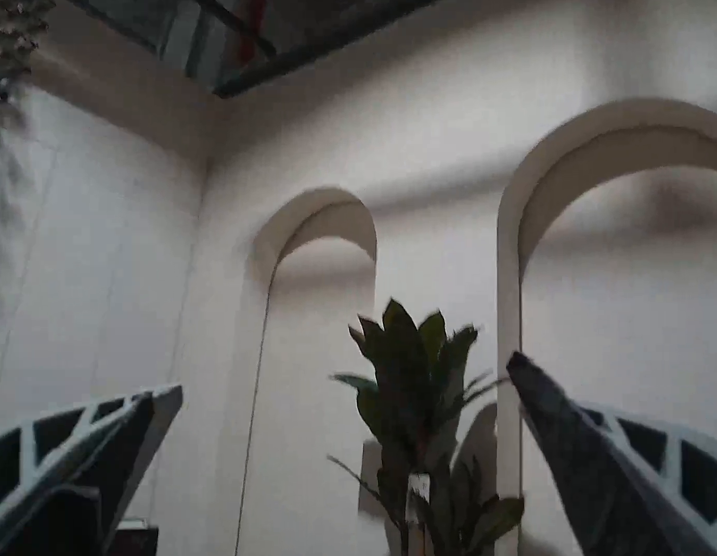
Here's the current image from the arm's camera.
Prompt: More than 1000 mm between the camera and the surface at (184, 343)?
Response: Yes.

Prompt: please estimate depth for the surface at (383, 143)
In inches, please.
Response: Roughly 83.3 in.

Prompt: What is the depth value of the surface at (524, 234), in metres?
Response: Roughly 1.830 m.

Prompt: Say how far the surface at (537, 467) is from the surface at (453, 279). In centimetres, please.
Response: Roughly 65.8 cm.

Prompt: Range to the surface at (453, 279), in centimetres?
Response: Roughly 172.9 cm.

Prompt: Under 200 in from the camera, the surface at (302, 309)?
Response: Yes.

